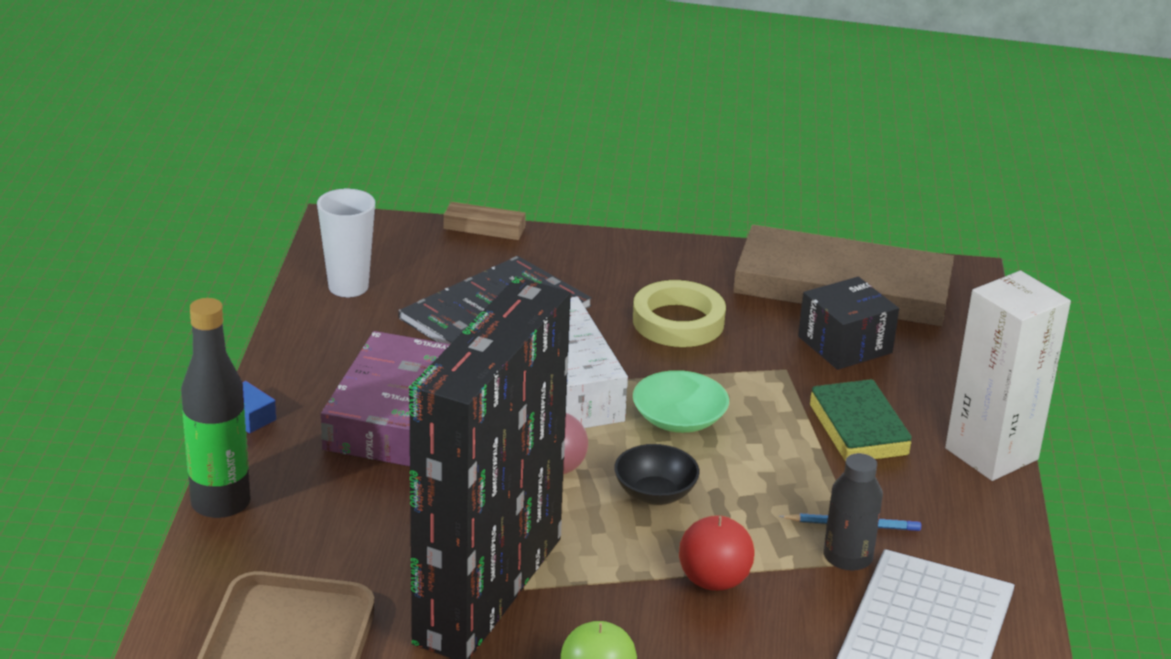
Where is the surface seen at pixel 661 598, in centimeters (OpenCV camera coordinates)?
(7.3, 25.8, 189.8)

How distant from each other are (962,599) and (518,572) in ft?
1.399

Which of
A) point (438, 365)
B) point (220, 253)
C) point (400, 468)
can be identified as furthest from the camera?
point (220, 253)

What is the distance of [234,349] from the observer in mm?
3494

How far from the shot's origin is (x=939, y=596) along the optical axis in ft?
6.204

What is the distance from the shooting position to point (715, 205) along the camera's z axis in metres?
4.005

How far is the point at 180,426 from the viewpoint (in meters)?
3.292

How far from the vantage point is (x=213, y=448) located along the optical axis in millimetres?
1928

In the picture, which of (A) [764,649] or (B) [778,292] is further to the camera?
(B) [778,292]

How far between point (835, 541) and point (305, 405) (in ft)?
1.977

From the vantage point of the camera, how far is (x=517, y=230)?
2.453 m

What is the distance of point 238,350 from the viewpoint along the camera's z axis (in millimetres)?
3493

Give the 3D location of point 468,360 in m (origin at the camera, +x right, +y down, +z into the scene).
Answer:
(-0.101, 0.026, 1.705)

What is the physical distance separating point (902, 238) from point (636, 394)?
1892 millimetres

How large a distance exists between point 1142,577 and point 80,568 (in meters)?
1.627

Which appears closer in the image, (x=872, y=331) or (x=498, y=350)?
(x=498, y=350)

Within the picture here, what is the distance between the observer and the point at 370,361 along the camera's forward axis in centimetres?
213.1

